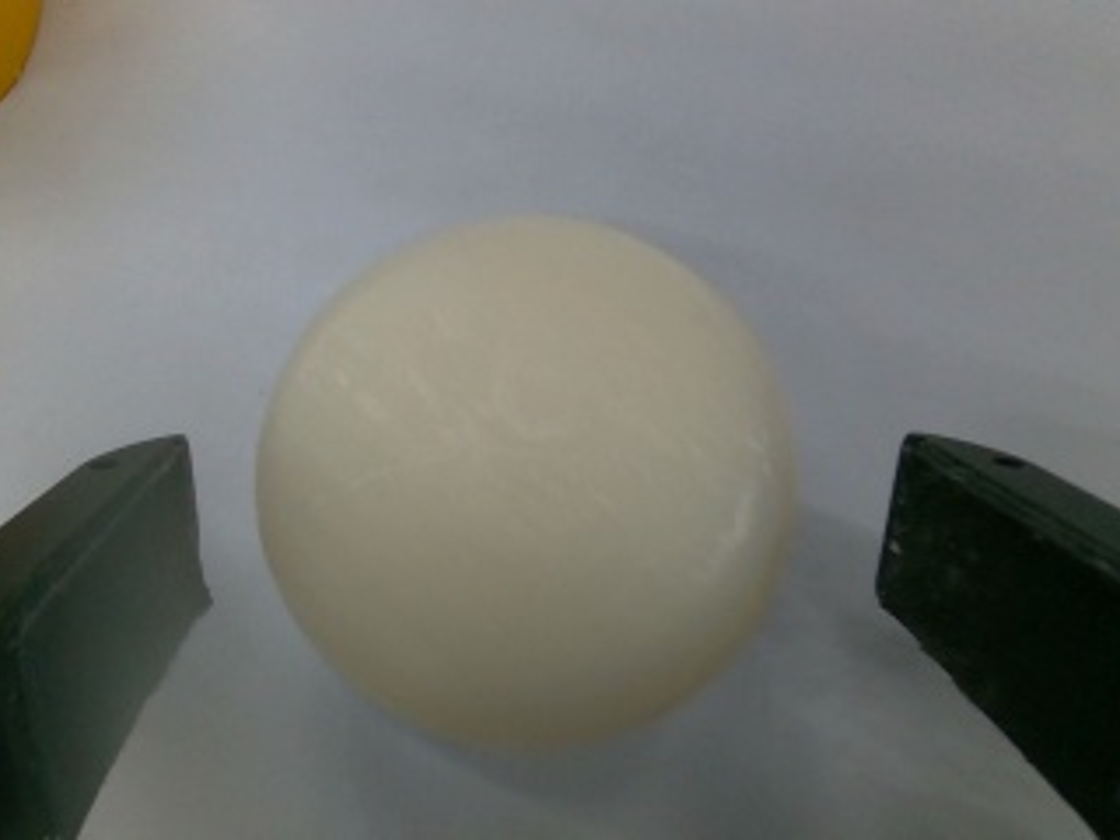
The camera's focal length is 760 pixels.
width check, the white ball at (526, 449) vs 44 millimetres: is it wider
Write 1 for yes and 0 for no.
1
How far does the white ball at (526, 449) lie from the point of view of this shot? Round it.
~0.09 metres
